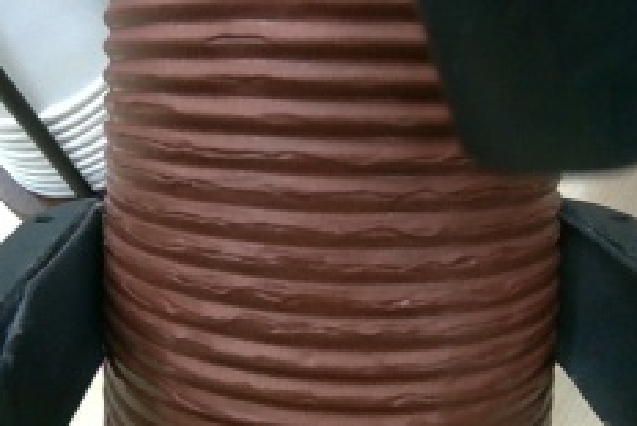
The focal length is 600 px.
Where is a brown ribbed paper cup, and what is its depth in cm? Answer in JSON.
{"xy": [330, 262], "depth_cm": 6.4}
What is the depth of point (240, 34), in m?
0.063
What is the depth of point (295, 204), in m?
0.064
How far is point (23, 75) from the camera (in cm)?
19.1
